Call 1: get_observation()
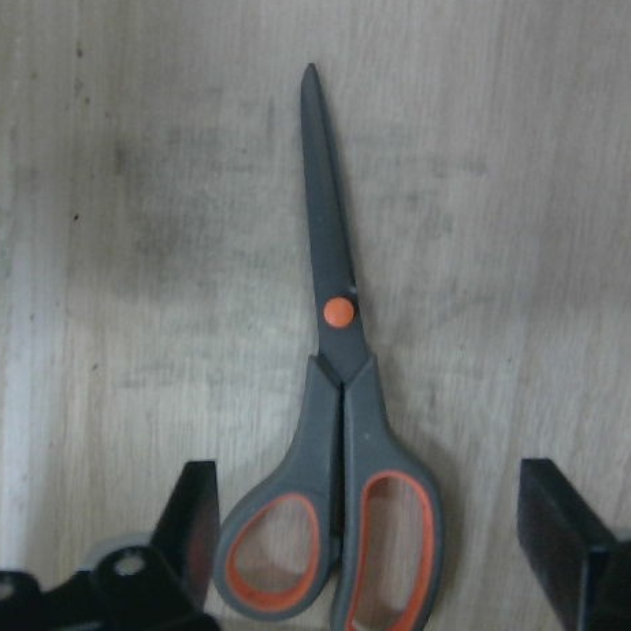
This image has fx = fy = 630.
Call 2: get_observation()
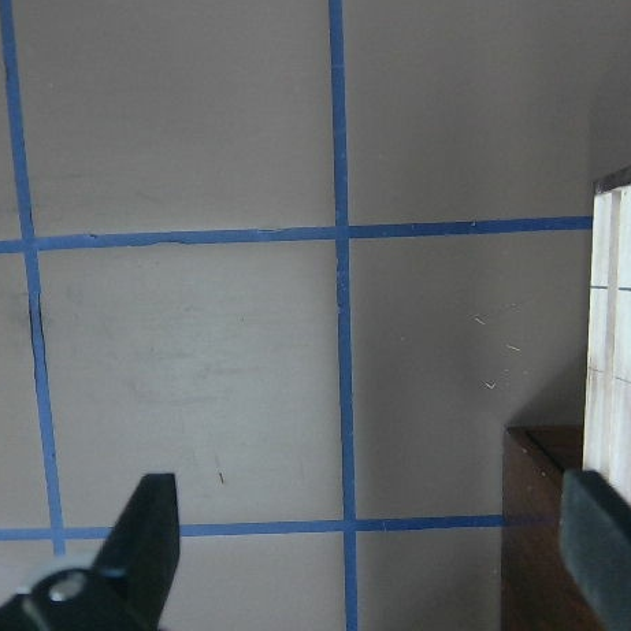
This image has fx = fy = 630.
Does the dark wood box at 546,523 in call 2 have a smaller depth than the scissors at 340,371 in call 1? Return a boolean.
false

